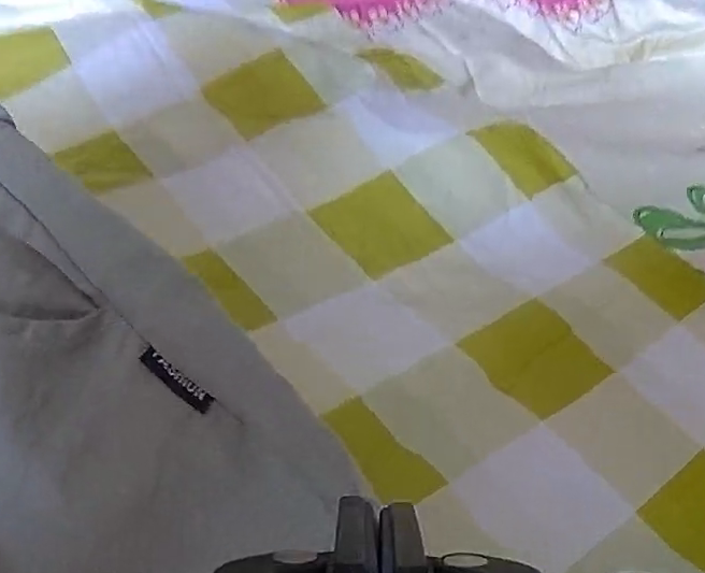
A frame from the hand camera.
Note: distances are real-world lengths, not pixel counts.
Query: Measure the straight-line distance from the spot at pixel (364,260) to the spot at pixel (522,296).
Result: Around 80 millimeters.
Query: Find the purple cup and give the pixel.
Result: I don't see the purple cup anywhere in the frame.
